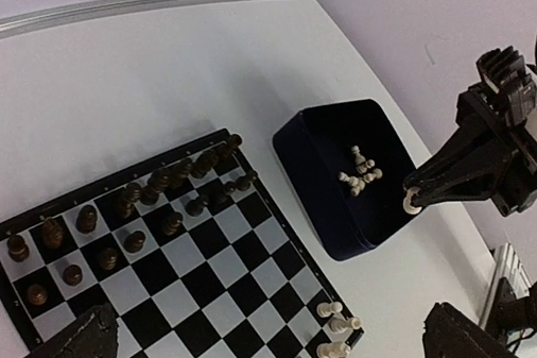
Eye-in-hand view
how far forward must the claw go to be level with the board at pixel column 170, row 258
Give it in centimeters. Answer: 16.3cm
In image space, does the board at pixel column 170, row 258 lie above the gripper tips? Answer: yes
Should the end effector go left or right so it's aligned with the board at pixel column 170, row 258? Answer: left
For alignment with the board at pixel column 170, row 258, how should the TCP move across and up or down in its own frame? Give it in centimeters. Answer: 8.7cm left, 12.6cm down
